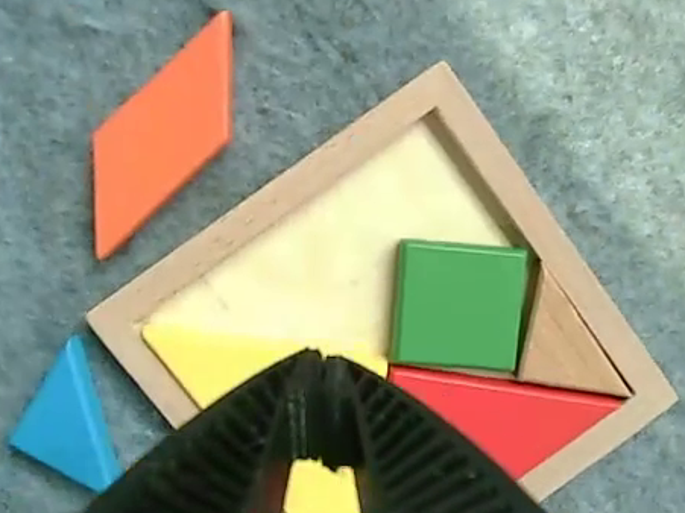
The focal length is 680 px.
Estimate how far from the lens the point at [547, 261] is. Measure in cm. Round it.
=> about 19 cm
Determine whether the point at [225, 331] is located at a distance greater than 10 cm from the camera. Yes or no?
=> yes
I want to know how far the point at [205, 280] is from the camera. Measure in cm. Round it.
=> about 19 cm
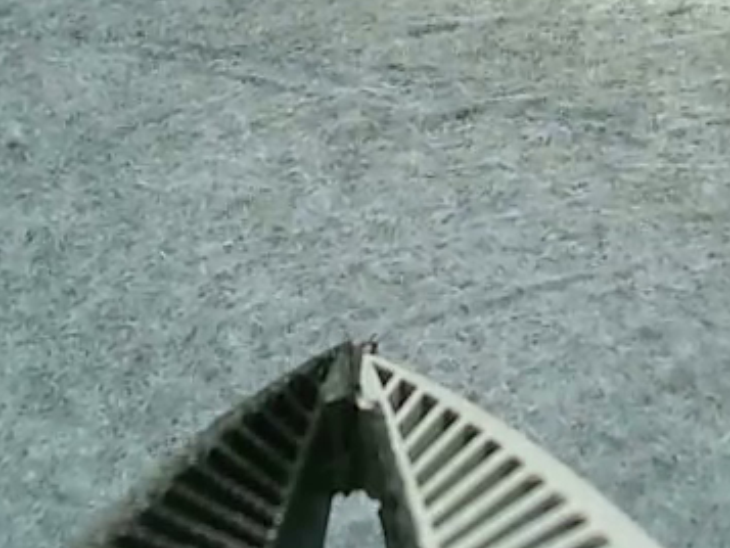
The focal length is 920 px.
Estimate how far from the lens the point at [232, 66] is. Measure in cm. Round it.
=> about 23 cm
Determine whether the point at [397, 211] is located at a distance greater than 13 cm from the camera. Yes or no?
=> yes
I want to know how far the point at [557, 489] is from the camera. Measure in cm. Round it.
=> about 10 cm
